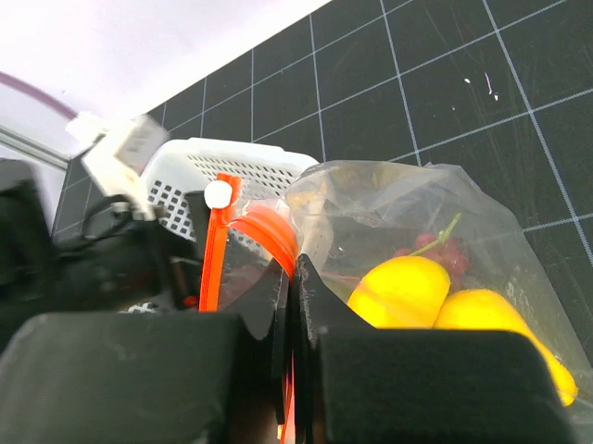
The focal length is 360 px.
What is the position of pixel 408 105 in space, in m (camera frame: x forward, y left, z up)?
(0.396, -0.121, 0.127)

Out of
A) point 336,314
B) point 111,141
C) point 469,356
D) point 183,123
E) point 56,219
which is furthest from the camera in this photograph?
point 56,219

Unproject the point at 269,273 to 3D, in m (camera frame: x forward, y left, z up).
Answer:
(0.118, 0.009, -0.017)

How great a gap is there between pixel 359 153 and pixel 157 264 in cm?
25.3

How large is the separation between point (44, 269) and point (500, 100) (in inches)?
15.50

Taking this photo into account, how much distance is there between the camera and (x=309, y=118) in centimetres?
46.9

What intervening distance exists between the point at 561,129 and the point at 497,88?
7.4 cm

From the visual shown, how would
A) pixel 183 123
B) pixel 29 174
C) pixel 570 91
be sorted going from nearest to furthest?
pixel 29 174, pixel 570 91, pixel 183 123

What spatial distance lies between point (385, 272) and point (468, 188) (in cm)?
13.4

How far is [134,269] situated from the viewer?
0.805 feet

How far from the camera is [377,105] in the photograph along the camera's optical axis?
16.46 inches

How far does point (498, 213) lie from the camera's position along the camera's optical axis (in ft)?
1.017

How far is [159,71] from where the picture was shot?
2.137 feet

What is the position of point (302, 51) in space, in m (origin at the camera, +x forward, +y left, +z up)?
(0.522, -0.007, 0.246)

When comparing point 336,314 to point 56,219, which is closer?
point 336,314

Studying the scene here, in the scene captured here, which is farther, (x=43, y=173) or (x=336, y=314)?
(x=43, y=173)

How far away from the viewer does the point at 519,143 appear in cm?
32.1

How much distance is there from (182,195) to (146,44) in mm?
314

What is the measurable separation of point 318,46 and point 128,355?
542mm

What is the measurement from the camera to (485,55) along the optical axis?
0.367m

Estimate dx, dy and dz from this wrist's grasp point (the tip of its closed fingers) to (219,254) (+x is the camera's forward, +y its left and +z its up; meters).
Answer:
(0.059, 0.042, -0.001)

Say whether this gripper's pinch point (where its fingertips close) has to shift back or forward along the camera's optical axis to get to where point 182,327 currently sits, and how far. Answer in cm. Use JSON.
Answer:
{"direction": "back", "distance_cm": 11.5}

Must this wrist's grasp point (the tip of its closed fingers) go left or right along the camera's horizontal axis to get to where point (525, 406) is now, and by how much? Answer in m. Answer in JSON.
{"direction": "right", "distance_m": 0.022}

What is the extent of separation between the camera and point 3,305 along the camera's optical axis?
19.8 cm

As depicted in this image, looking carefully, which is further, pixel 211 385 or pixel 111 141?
pixel 111 141

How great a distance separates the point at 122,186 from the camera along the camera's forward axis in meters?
0.243

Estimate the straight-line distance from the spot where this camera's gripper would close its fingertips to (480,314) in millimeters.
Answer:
151
